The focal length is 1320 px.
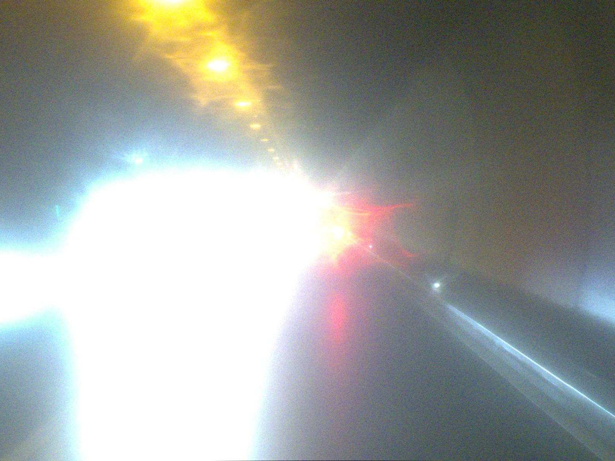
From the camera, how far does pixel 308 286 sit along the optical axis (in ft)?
86.7

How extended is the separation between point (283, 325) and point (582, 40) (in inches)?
439

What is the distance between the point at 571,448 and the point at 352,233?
1794 cm

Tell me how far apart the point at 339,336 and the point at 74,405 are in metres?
16.4

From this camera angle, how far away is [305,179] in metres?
26.4

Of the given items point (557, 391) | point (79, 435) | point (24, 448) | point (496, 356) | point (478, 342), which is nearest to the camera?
point (24, 448)

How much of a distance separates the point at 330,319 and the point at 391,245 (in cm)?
191

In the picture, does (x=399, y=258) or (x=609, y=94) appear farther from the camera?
(x=399, y=258)

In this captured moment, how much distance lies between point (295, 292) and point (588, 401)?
53.9 feet

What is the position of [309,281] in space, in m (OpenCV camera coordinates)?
(0.05, 1.02, 26.40)

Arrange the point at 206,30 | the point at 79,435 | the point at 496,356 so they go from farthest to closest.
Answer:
the point at 206,30 → the point at 496,356 → the point at 79,435

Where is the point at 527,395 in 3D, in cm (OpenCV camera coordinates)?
(176, 131, 1048)

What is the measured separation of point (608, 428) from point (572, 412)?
0.76 metres

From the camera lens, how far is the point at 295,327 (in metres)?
26.4

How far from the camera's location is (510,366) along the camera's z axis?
12679 mm

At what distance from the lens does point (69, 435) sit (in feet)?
28.4

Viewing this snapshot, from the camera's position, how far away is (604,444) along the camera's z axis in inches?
330

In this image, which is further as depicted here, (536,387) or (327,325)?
(327,325)

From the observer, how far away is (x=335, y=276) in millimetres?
26483

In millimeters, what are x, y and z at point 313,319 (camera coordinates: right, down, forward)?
(121, 1769, 26513)

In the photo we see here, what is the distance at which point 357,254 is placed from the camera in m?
26.4

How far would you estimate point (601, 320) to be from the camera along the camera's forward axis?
15349mm

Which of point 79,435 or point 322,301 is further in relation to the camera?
point 322,301
